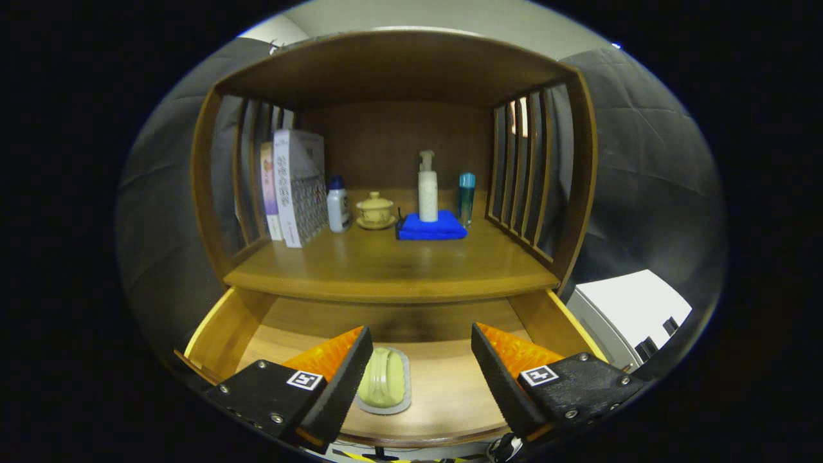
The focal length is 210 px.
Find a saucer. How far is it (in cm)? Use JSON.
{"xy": [375, 227], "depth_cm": 43.5}
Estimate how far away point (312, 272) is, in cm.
27.9
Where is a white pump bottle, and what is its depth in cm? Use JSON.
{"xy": [427, 188], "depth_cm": 44.3}
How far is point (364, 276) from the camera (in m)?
0.28
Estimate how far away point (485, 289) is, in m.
0.24
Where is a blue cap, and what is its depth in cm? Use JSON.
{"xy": [337, 182], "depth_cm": 39.0}
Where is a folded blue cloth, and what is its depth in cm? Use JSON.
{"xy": [431, 228], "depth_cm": 40.2}
